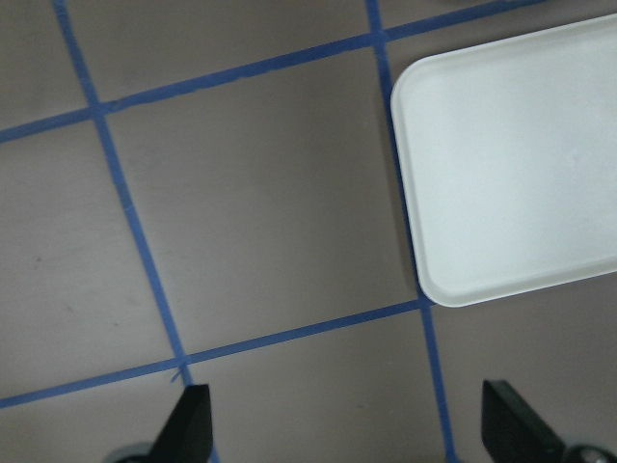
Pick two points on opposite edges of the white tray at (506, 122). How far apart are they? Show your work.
Physical size ≈ 22.7 cm
Opposite edges: (500, 40), (540, 288)
Size in pixels = sqrt((540 - 500)^2 + (288 - 40)^2) = 251 px
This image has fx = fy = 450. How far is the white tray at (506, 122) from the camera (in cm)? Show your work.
Depth = focal length * physical size / size in pixels = 450 * 22.7 / 251 = 40.7 cm
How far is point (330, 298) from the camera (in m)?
0.42
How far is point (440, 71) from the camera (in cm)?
37.3
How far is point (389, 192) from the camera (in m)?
0.40
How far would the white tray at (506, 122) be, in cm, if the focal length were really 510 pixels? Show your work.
Depth = focal length * physical size / size in pixels = 510 * 22.7 / 251 = 46.1 cm
